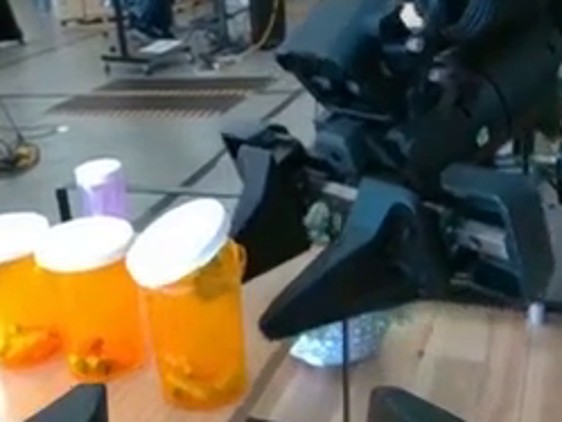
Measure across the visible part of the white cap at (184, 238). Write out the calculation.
Physical span ≈ 5.0 cm
Edge pixels: (131, 275), (225, 212)
Span in the image = √((225 − 131)² + (275 − 212)²) = 113 px
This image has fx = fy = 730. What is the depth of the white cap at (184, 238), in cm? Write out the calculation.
Depth = focal length × physical span / span in the image = 730 × 5.0 / 113 = 32.3 cm
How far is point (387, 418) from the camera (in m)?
0.099
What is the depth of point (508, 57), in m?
0.285
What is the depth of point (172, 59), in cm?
603.2
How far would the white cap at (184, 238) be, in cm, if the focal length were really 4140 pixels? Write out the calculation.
Depth = focal length × physical span / span in the image = 4140 × 5.0 / 113 = 183.2 cm
